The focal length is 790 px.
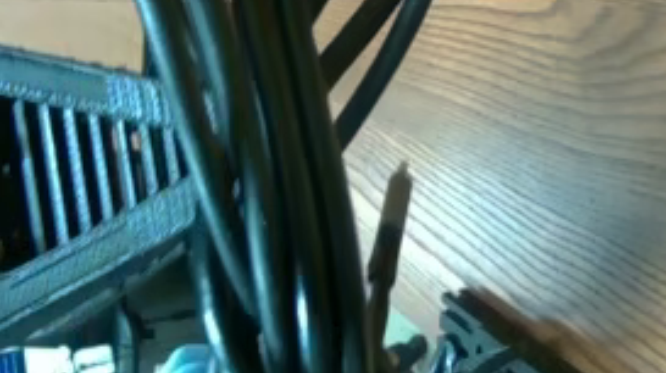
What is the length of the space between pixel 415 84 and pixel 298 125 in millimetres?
479

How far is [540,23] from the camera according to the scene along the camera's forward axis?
1.462 ft

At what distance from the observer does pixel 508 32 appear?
1.560ft

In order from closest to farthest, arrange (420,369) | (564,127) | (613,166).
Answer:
(613,166)
(564,127)
(420,369)

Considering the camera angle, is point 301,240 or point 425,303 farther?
point 425,303

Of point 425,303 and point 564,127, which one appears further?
point 425,303

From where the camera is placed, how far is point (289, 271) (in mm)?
109

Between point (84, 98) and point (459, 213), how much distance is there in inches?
15.91

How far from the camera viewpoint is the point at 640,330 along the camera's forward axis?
0.39 m

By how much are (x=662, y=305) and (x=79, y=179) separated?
0.31m

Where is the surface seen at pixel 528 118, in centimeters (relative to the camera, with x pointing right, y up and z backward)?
(11.7, 4.1, -46.5)

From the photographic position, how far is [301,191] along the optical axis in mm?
108

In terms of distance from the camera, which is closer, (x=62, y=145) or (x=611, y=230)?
(x=62, y=145)

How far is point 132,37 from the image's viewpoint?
0.81m

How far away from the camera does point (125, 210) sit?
16.0cm

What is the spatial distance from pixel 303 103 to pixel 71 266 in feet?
0.23

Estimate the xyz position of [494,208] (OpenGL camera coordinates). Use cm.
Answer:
(10.5, -1.4, -50.5)

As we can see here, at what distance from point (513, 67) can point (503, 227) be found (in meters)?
0.10

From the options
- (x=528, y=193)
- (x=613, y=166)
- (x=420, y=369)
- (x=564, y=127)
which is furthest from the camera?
(x=420, y=369)

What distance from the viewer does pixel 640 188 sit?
0.39 m

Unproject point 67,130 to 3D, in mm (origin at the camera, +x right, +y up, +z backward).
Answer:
(-52, 11, -165)

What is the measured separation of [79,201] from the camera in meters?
0.17

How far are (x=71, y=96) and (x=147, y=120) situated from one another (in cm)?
1.6
